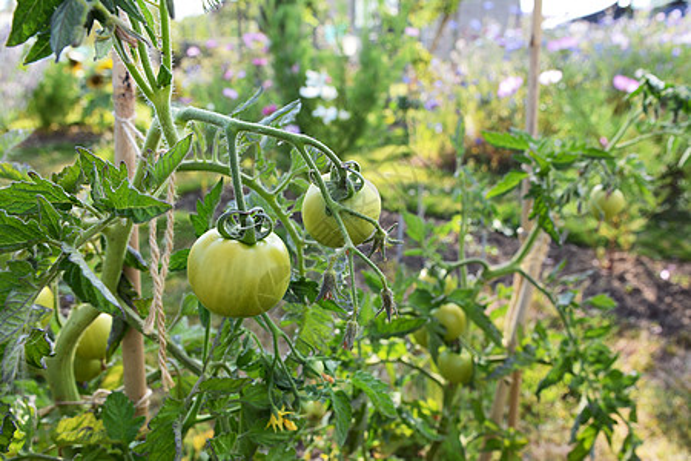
Checking: how far is the serrated leaf at (88, 283) from my camera right now?
=> 21.3 inches
How far into the scene is the green tomato at (238, 274), counting from the camera?
=> 21.8 inches
Estimate how far from the lens the tomato calyx at (244, 225) is.
=> 22.0 inches
how far the serrated leaf at (88, 283) from the tomato calyx at (244, 225)
=> 4.3 inches
Judge whether the spot at (252, 305) lies more than 9 inches away from the camera. Answer yes or no.
=> yes
Could you estimate how far the spot at (337, 189) is from the camera?
=> 23.7 inches
I'm checking: the spot at (201, 285) further than 30 inches from the camera? Answer yes or no.
=> no
